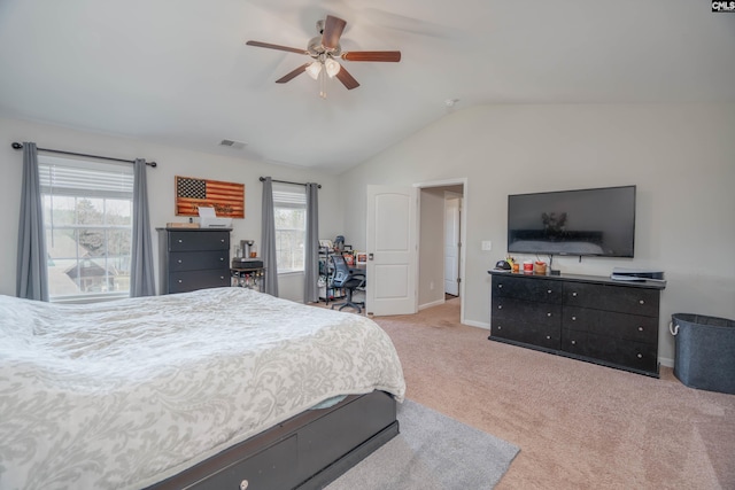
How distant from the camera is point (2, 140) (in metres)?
3.32

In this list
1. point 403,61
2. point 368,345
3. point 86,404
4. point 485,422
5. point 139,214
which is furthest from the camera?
point 139,214

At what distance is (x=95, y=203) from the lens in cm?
391

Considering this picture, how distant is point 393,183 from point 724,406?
14.6 ft

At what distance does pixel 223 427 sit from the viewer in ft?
4.06

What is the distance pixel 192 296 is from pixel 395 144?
4033 mm

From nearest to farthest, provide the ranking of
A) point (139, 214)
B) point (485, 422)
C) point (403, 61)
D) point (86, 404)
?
point (86, 404) → point (485, 422) → point (403, 61) → point (139, 214)

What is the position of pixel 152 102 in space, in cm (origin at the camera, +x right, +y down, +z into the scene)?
(-229, -151, 340)

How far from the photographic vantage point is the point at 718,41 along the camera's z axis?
2.12 m

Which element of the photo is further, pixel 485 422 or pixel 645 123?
pixel 645 123

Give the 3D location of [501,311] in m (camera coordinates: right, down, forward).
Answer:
(1.63, 0.81, 3.89)

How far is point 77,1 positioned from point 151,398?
2.80 metres

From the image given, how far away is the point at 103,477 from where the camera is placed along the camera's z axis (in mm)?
985

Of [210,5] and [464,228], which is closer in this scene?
[210,5]

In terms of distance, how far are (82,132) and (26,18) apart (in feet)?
5.55

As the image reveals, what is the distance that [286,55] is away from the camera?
3025 millimetres

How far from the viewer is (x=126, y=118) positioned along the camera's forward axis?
142 inches

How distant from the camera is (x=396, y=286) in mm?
5090

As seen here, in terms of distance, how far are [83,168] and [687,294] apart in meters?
6.64

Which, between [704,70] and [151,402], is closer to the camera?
[151,402]

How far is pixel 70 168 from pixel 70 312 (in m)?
2.54

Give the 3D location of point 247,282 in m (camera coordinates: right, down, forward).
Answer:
(-1.81, 0.57, 4.83)

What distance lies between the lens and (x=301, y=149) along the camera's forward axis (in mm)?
5094
